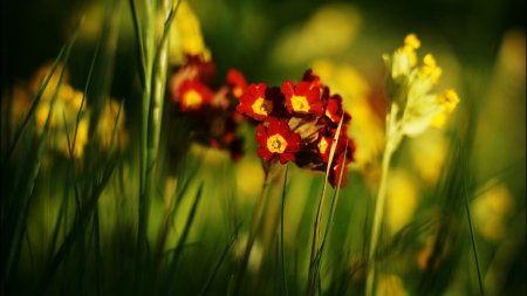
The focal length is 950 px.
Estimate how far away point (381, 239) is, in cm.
50.6
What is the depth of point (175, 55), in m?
0.561
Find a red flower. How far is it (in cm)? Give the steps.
Pixel: (276, 140)
Opposite edges: (258, 125), (294, 157)
Span in pixels = √((294 − 258)² + (157 − 125)²) = 48 px
Physical span ≈ 2.3 cm
Depth = focal length × physical span / span in pixels = 950 × 2.3 / 48 = 45.5 cm
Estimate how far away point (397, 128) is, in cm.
50.4
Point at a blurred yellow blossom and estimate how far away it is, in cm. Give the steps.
Pixel: (416, 91)
Opposite edges: (406, 36), (425, 129)
Span in pixels = √((425 − 406)² + (129 − 36)²) = 95 px
Physical span ≈ 5.0 cm
Depth = focal length × physical span / span in pixels = 950 × 5.0 / 95 = 50.0 cm
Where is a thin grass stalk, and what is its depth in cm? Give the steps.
Pixel: (333, 208)
Opposite edges: (315, 273), (347, 142)
Span in pixels = √((347 − 315)² + (273 − 142)²) = 135 px
Physical span ≈ 5.9 cm
Depth = focal length × physical span / span in pixels = 950 × 5.9 / 135 = 41.5 cm
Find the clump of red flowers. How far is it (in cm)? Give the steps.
Pixel: (300, 124)
Opposite edges: (247, 88), (351, 159)
Span in pixels = √((351 − 247)² + (159 − 88)²) = 126 px
Physical span ≈ 6.2 cm
Depth = focal length × physical span / span in pixels = 950 × 6.2 / 126 = 46.7 cm
